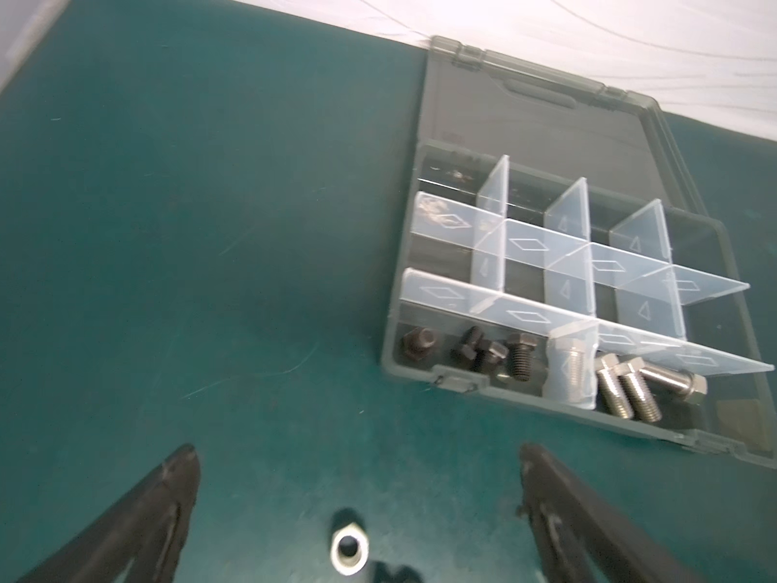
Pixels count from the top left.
Query: Holding the gripper still, which way must the black bolt at [420, 338] be shifted, left or right as the camera sees it, to end up at the gripper?
1. left 2. right
Result: 1. left
Query: In a 1x2 grid whose cells are indexed by increasing x, which cell contains the grey compartmented case at [563, 239], column 1 or column 0?
1. column 0 2. column 1
Result: 2. column 1
Query: Suppose someone nudged the black bolt at [420, 338] closer to the gripper. In the camera's view, would it shift right or left?
1. left 2. right
Result: 1. left
Query: For someone facing the lens head-on, which arm, right or left, would have to reach across their body to touch the grey compartmented case at [563, 239]?
1. left 2. right
Result: 2. right
